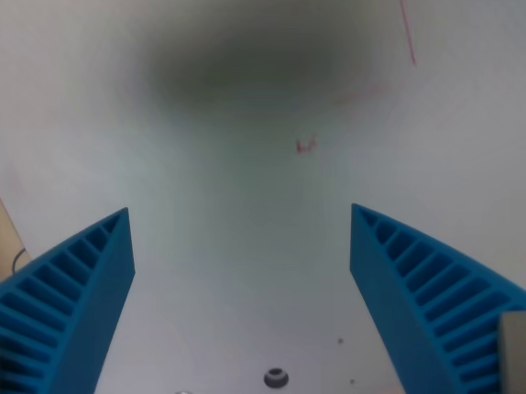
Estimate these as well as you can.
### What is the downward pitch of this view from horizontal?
Roughly 68 deg.

